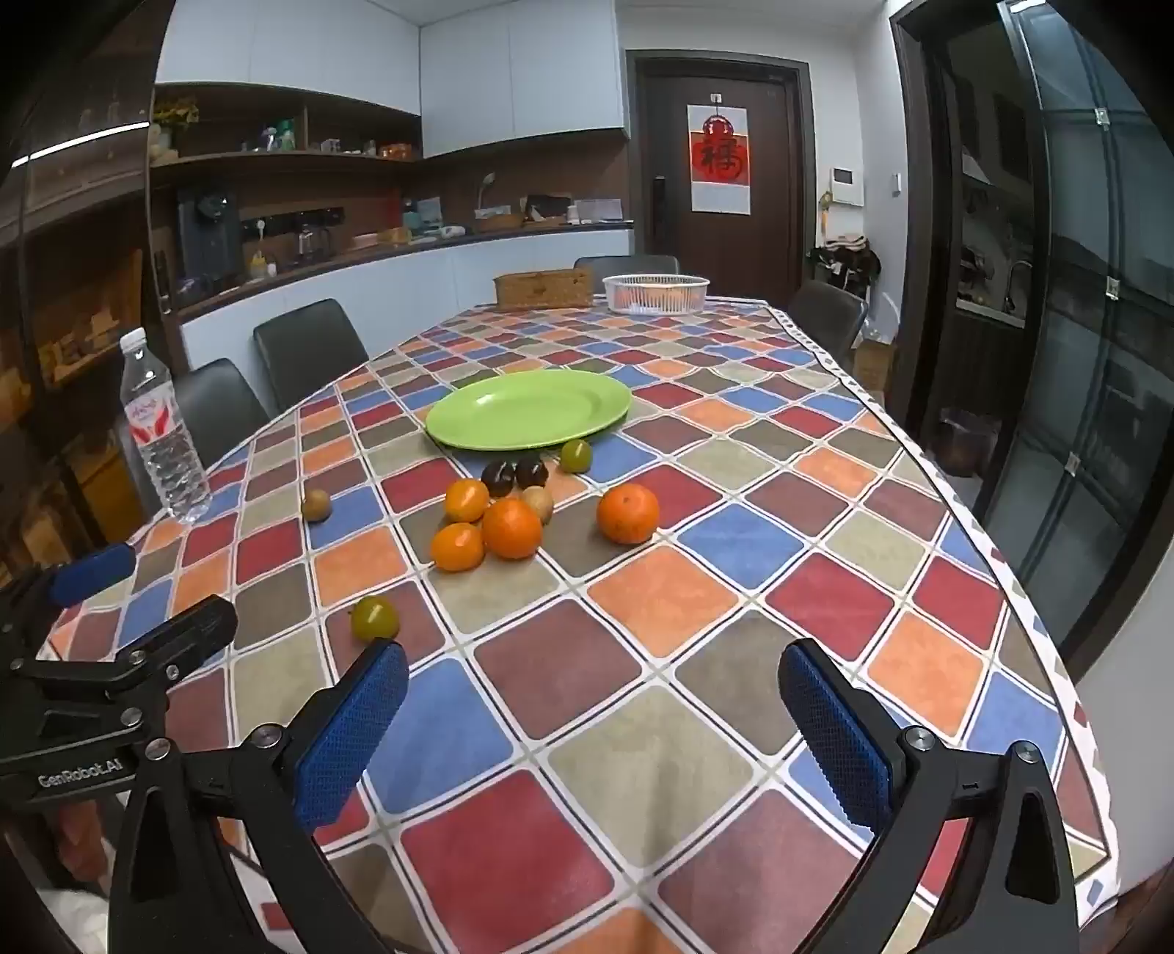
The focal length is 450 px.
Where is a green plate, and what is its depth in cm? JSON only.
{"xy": [552, 405], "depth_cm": 50.0}
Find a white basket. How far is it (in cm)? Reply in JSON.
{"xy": [629, 293], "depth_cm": 94.8}
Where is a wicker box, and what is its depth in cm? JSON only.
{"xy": [564, 286], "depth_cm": 106.6}
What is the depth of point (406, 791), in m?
0.160
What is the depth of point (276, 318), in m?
0.969
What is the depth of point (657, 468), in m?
0.380
